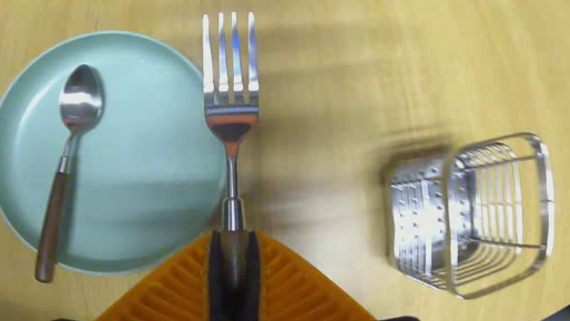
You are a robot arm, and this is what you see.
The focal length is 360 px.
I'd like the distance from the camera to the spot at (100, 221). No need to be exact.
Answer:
It's roughly 25 cm from the lens.
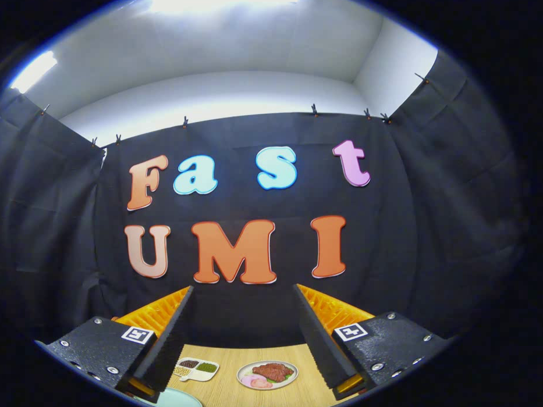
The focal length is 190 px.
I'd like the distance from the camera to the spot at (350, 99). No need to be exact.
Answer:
It's roughly 142 cm from the lens.
